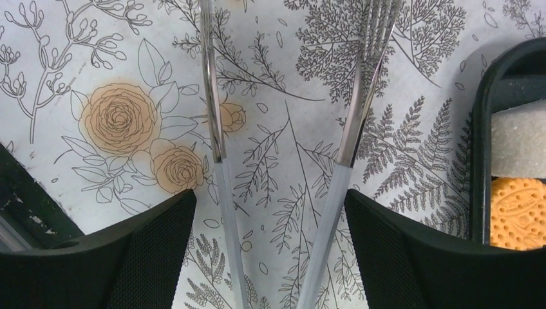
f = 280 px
Operator: Considering only the image's vertical axis, to reach the black tray seen at (512, 84), which way does the orange cookie seen at (518, 193) need to move?
Robot: Up.
Operator: As the picture shows it, must the orange cookie seen at (518, 193) be moved right or left so that it lines up with the unmoving gripper?
Robot: Left.
Operator: Should the gripper move right or left so that it ends up farther from the black tray seen at (512, 84)?
Robot: Left.
Operator: Can you tell me whether moving the gripper 100 mm forward would bring its fingertips beyond the black tray seen at (512, 84)?
Robot: Yes.
